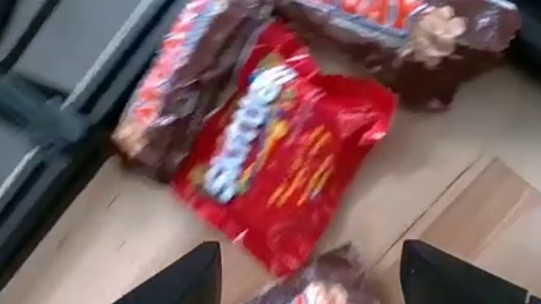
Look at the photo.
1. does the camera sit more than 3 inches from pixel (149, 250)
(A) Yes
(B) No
A
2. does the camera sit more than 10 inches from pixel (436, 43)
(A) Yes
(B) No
B
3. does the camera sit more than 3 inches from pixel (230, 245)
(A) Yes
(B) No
A
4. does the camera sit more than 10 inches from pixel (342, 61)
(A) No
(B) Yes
A
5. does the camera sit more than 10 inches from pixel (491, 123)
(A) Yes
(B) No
B
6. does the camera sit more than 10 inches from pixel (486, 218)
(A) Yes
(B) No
B
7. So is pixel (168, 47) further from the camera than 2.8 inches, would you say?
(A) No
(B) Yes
B
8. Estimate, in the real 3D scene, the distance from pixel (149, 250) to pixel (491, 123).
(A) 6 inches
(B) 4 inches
A
